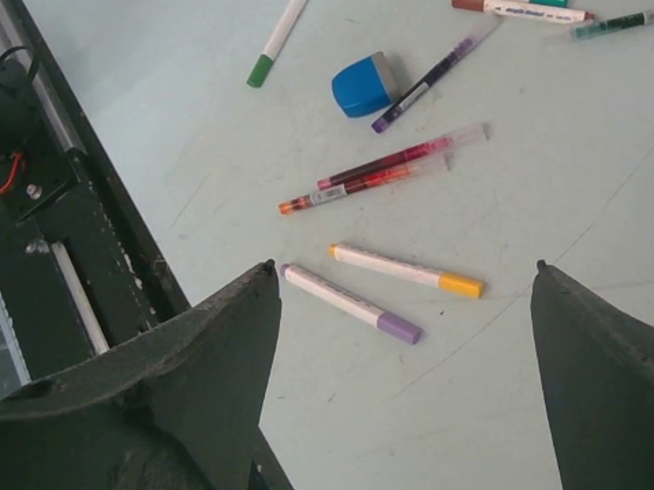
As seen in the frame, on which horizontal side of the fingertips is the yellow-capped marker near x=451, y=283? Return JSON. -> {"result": "right"}
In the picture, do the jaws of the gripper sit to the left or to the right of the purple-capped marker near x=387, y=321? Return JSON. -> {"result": "right"}
